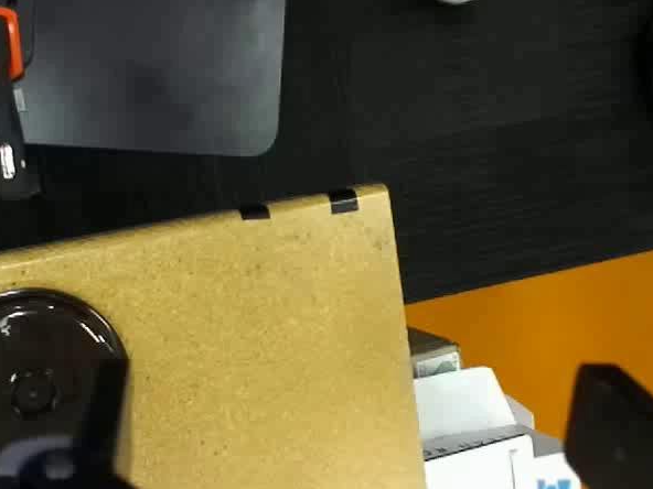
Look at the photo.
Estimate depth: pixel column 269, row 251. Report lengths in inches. 21.0 in.
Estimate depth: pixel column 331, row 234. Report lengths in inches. 21.6 in.
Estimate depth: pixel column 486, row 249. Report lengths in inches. 60.5 in.
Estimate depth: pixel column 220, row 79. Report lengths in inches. 21.3 in.
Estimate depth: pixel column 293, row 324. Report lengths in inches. 21.4 in.
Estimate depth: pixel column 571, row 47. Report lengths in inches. 61.9 in.
